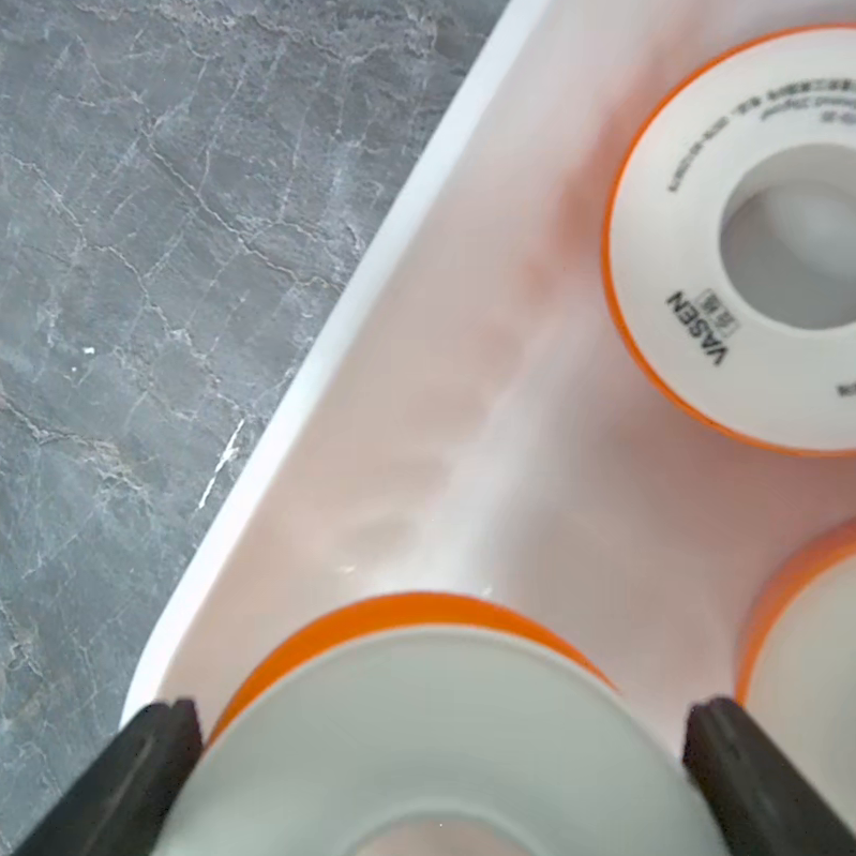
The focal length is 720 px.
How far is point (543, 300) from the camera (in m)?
0.159
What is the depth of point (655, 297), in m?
0.130
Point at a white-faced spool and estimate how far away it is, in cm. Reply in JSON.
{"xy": [835, 235], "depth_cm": 13.9}
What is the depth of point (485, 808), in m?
0.080
